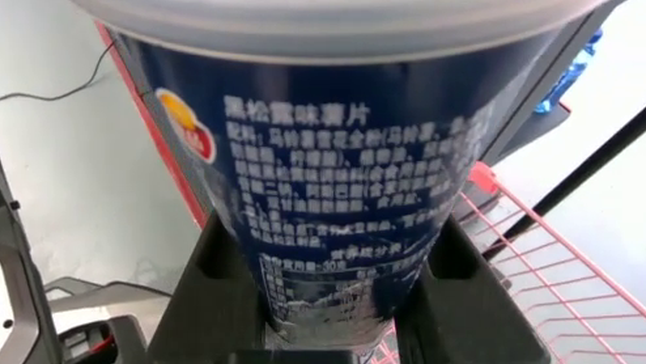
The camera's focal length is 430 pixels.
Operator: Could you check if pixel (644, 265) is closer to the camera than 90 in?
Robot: yes
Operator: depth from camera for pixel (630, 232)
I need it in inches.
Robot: 50.6 in
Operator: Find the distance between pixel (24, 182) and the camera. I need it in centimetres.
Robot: 126.7 cm
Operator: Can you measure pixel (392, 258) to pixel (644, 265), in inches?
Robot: 57.6 in
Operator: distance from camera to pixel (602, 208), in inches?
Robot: 51.9 in
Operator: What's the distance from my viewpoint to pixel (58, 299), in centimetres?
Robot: 88.7 cm
